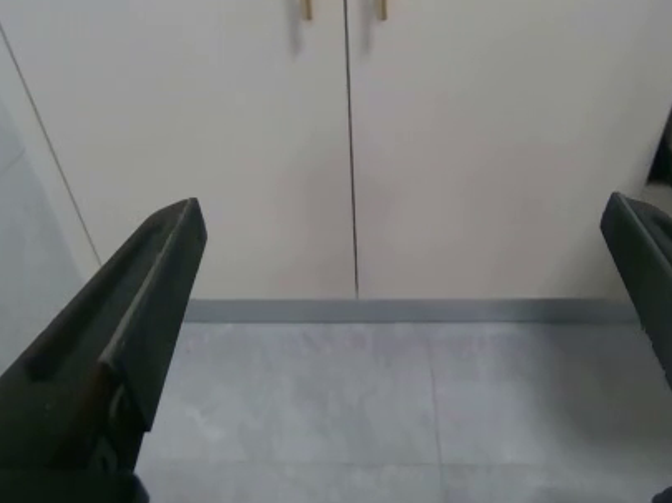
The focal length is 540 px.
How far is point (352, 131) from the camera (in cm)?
70.3
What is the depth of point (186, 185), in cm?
75.2
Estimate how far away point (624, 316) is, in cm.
99.3
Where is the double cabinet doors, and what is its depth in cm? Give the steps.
Location: (501, 115)
Endpoints: (40, 115), (666, 115)
Span in the image = 666 - 40 = 626 px
True span ≈ 80.3 cm
Depth = focal length · true span / span in the image = 540 · 80.3 / 626 = 69.3 cm
